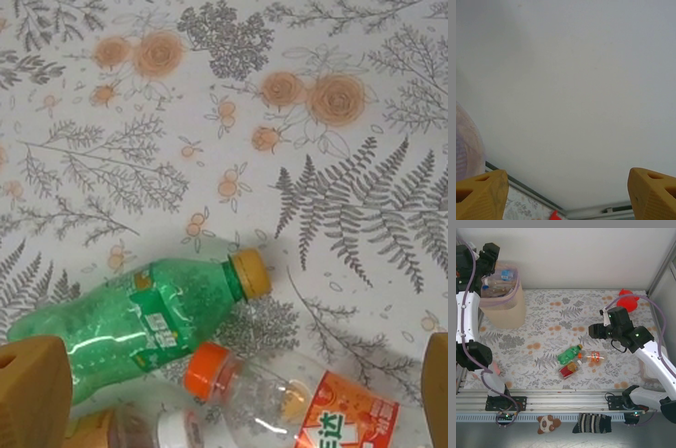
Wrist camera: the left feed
Are my fingertips within 12 centimetres of the red label @ (342,434)?
no

Where is the orange label @ (317,423) vertically relative to where my hand is pointing, in the wrist camera image in cm?
Go 15.7 centimetres down.

Should you shift left or right to be lined up with the orange label @ (317,423)?
For the orange label @ (317,423), it's right.

